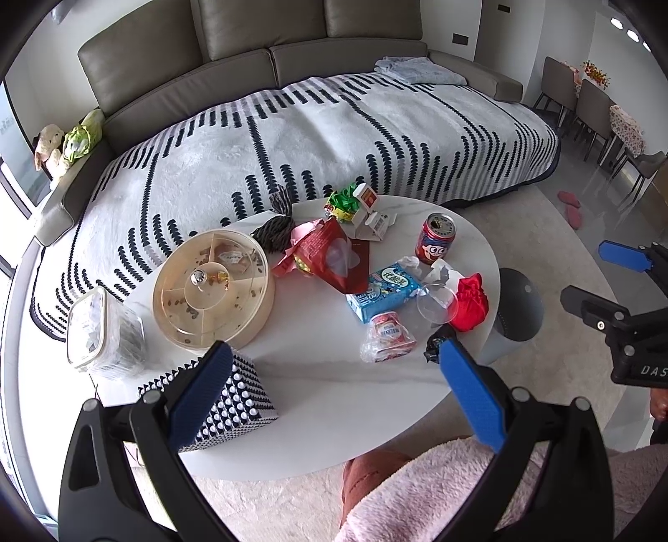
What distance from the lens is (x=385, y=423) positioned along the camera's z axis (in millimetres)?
348

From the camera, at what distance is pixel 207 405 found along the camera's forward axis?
88 mm

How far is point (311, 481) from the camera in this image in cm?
60.3

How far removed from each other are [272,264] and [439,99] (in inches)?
37.94

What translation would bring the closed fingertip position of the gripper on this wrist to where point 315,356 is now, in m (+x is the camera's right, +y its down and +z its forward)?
(-0.033, 0.107, 0.280)

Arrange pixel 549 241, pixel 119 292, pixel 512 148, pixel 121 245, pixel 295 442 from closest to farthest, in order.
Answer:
pixel 295 442, pixel 121 245, pixel 119 292, pixel 512 148, pixel 549 241

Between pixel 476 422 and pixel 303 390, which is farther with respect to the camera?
pixel 303 390

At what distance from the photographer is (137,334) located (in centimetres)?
39.4

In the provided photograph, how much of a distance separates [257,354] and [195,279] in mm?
168

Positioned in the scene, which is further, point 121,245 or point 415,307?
point 121,245

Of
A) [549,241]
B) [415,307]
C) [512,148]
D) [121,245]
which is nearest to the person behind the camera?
[415,307]

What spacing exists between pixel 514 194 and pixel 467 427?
4.084 feet

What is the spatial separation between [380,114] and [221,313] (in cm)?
78.8

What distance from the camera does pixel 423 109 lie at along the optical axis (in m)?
0.777

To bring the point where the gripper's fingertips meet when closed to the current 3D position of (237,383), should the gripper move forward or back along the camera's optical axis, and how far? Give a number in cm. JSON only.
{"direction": "forward", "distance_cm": 15.7}

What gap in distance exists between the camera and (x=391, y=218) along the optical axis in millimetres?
553

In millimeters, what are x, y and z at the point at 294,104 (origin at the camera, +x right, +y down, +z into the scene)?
(-168, -672, 871)

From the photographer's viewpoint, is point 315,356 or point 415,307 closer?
point 315,356

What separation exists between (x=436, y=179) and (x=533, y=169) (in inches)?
30.88

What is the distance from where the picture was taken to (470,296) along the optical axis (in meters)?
0.380

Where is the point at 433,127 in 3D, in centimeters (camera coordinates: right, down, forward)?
(32.5, -47.8, 71.7)

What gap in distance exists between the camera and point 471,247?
509mm

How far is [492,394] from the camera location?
7.1cm

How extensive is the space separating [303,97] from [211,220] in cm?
68.0

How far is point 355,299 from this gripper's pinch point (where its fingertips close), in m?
0.276

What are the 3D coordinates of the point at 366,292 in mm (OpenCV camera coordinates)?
(49, 35, 412)

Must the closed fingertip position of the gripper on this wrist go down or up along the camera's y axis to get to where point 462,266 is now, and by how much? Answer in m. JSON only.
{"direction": "up", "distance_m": 0.044}
